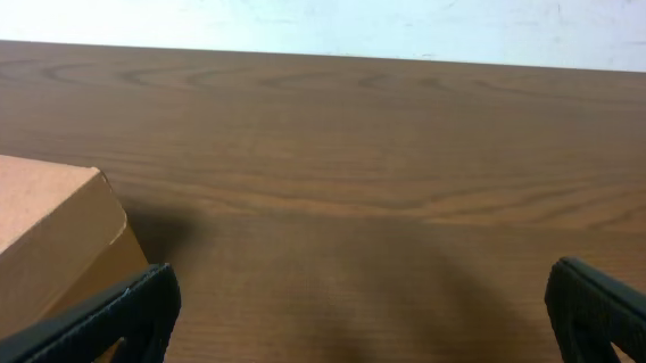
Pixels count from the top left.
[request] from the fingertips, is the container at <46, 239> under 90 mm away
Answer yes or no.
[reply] No
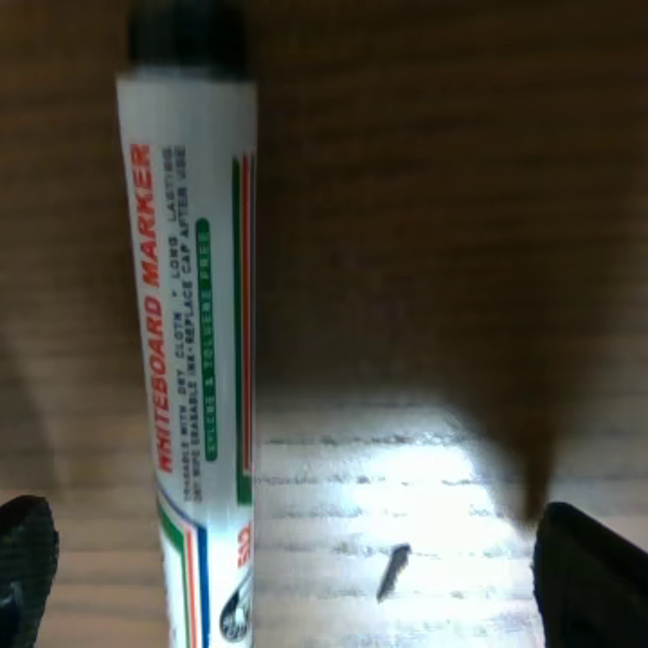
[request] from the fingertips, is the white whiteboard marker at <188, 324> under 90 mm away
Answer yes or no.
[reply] Yes
